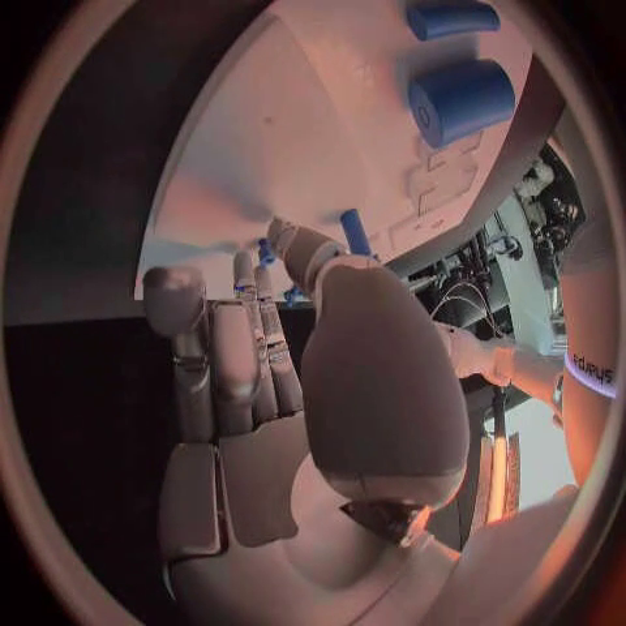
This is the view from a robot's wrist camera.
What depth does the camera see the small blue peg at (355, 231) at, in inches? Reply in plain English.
Depth: 5.1 in.

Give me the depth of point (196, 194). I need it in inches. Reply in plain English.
Looks like 3.3 in.

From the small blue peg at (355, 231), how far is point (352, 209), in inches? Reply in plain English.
Estimated: 0.8 in.

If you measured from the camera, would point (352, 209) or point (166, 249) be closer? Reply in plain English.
Point (166, 249), by the look of it.

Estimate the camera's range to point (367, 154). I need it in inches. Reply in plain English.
Estimated at 3.9 in.

